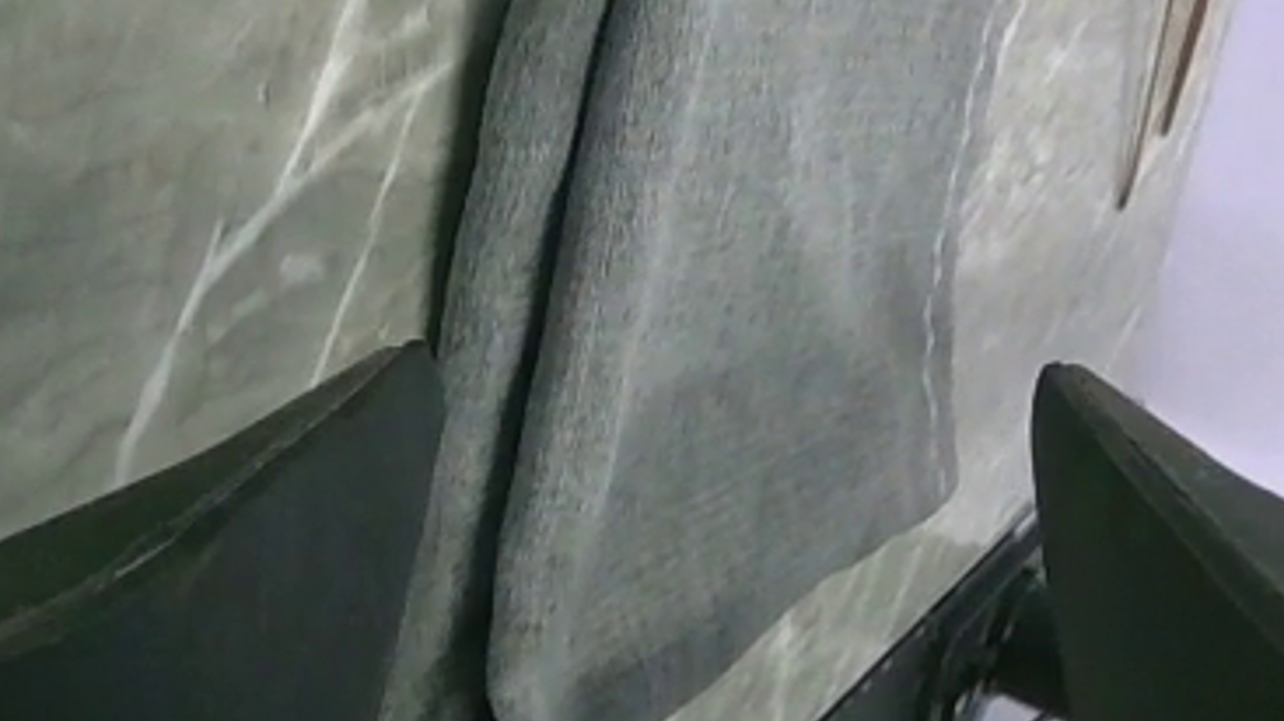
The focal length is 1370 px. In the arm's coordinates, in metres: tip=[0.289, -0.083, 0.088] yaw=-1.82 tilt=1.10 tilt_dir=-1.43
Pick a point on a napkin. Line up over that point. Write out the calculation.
Napkin: pixel (753, 71)
Where the gripper would land: (216, 198)
Error right in the image: about 0.129 m
Error up in the image: about -0.031 m, after correcting for the viewing angle (in raw pixels, the point is above the landing spot)
Image right, in the arm's axes = (cos(yaw), sin(yaw)) = (cos(-1.82), sin(-1.82)) = (-0.247, -0.969)
Image up, in the arm's axes = (-sin(yaw), cos(yaw)) = (0.969, -0.247)
Move = error right * image right + error up * image up = 0.129 * (-0.247, -0.969) + (-0.031) * (0.969, -0.247) = (-0.062, -0.117) m
Goal = tip + move = (0.289, -0.083) + (-0.062, -0.117) = (0.227, -0.200) m
Distance to move = sqrt((-0.062)^2 + (-0.117)^2) = 0.132 m
Lined up before moving (within 0.02 m)? 0.132 >= 0.02, so no
